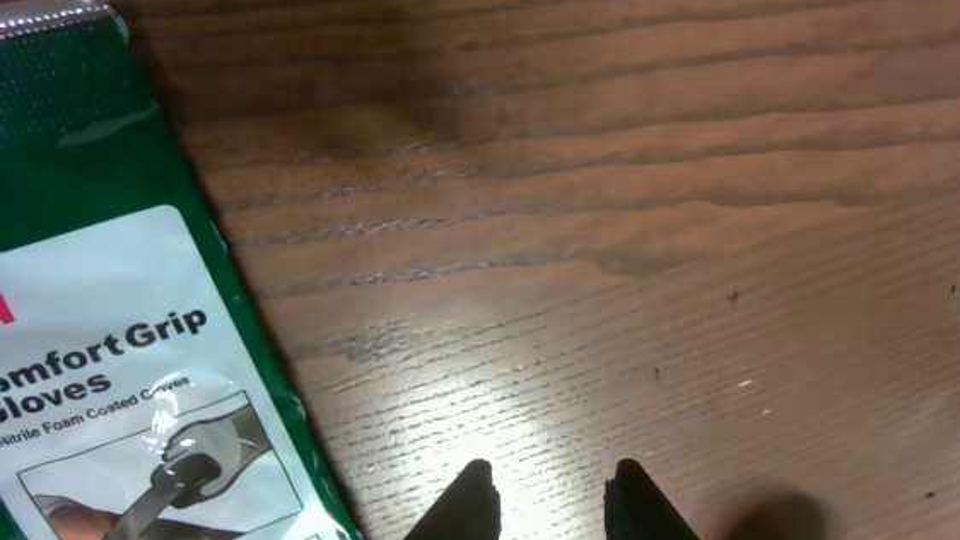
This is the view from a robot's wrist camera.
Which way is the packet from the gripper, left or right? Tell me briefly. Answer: That's left.
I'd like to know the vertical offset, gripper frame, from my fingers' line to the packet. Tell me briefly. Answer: Estimate: 0.036 meters down.
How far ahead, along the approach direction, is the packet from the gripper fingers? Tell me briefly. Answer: 0.031 meters more.
